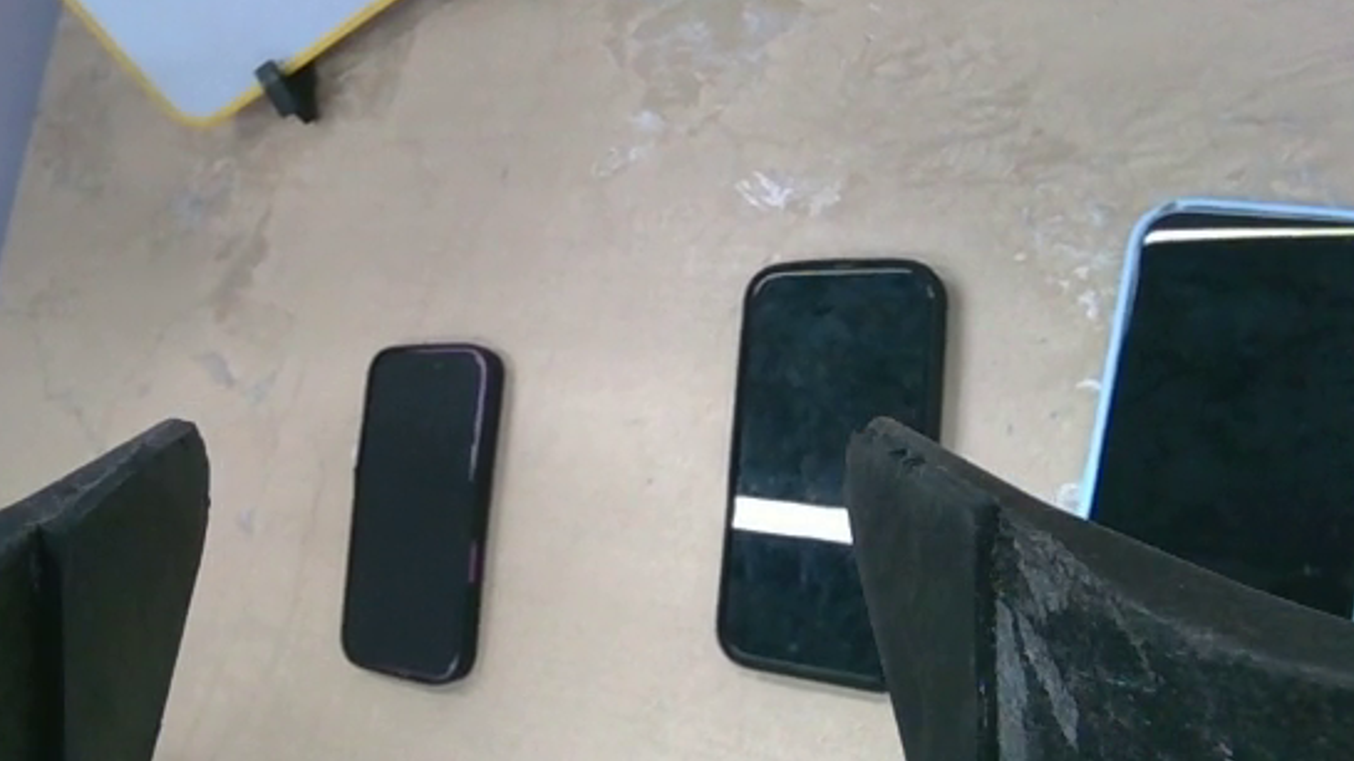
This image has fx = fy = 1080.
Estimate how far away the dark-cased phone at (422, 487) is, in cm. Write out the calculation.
Real size ≈ 15.2 cm
Edge pixels: (403, 677), (438, 344)
Size in the image = √((438 - 403)² + (677 - 344)²) = 335 px
Depth = focal length · real size / size in the image = 1080 · 15.2 / 335 = 49.0 cm
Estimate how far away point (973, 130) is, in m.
0.39
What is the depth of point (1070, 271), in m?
0.36
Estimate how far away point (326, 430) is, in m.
0.56
